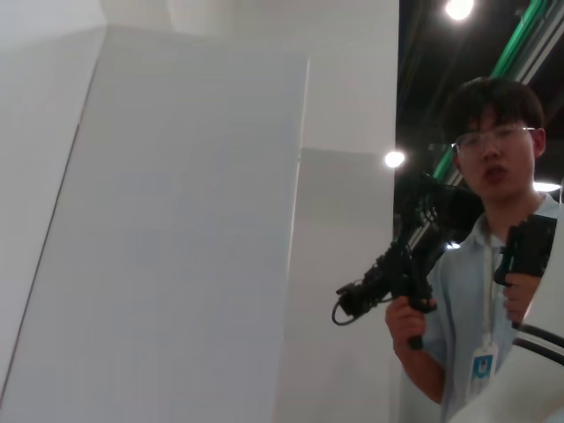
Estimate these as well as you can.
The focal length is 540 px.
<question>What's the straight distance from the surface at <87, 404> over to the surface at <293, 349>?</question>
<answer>Roughly 1037 mm.</answer>
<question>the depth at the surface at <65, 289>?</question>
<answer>Roughly 790 mm.</answer>
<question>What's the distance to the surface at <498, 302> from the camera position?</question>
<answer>Roughly 1007 mm.</answer>
